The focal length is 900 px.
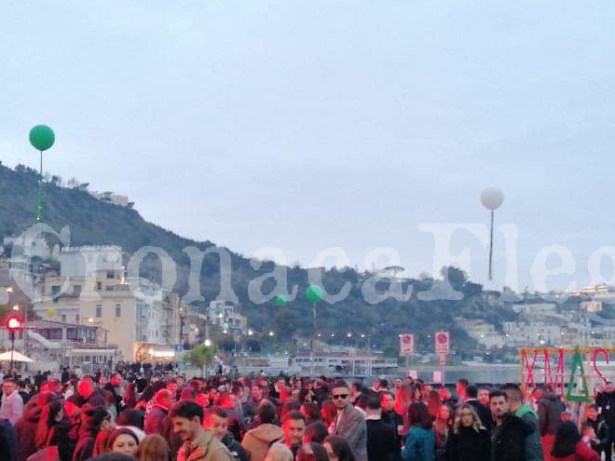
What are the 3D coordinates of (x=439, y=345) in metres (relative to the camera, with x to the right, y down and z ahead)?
(3.38, 2.96, 22.91)

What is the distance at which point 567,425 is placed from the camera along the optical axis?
7.28 m

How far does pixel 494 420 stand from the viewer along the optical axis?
29.1ft

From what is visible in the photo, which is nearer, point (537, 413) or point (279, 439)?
point (279, 439)

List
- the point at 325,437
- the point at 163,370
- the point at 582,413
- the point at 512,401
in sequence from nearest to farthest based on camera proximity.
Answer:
the point at 325,437 → the point at 512,401 → the point at 582,413 → the point at 163,370

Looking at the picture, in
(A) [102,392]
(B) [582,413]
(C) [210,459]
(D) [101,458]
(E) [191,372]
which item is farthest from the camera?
(E) [191,372]

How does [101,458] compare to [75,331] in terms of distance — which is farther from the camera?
[75,331]

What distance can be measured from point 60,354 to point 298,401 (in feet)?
172

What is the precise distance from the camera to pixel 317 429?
6.85m

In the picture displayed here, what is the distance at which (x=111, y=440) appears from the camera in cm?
590

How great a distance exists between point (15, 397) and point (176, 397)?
251cm

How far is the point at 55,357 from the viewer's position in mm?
62039

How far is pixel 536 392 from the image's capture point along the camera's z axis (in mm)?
18814

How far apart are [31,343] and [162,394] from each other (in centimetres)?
4916

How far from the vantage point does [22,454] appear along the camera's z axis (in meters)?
9.31

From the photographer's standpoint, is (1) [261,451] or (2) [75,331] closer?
(1) [261,451]

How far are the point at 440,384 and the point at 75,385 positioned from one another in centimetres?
1267

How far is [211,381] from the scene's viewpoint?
69.9ft

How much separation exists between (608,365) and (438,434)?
17.1 metres

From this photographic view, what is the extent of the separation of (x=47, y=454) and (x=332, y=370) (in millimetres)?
59615

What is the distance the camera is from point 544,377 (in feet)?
82.7

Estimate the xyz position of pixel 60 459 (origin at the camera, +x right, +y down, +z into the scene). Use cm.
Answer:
(-241, 224, 875)

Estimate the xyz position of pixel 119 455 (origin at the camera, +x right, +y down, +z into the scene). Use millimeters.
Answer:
(-608, 732, 2907)
